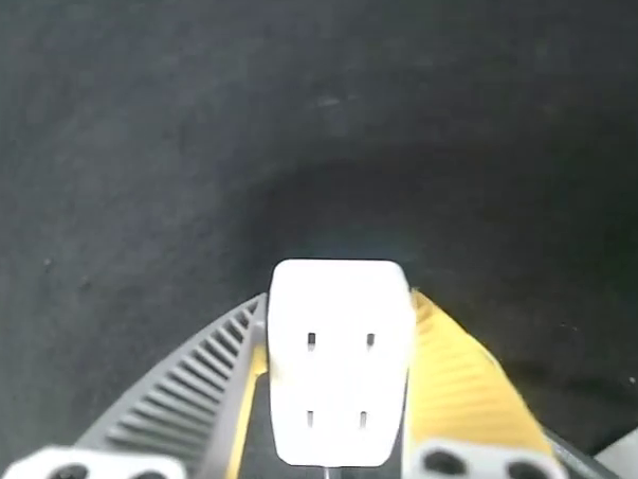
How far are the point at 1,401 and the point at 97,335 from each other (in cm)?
3.5

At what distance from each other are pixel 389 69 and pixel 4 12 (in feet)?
0.250

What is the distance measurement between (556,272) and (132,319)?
0.329ft

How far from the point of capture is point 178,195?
0.343 ft

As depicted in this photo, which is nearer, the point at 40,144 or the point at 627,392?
the point at 40,144

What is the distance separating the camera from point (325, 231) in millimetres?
108

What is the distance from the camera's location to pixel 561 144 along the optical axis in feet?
0.335

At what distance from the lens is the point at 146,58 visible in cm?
9.4

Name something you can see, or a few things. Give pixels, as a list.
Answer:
- white outlet socket (338,374)

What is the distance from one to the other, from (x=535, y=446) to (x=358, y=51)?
0.252 feet

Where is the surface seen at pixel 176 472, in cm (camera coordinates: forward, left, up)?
(7.1, 2.1, -3.4)

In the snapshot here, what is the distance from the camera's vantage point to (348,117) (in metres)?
0.099

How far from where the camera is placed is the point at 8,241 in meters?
0.108

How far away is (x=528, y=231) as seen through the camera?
10.9 centimetres

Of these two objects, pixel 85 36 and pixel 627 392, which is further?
pixel 627 392

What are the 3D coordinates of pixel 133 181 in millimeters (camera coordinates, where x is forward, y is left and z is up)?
(103, 40, 12)

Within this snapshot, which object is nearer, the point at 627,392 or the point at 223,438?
the point at 223,438

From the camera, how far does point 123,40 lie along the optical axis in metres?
0.093
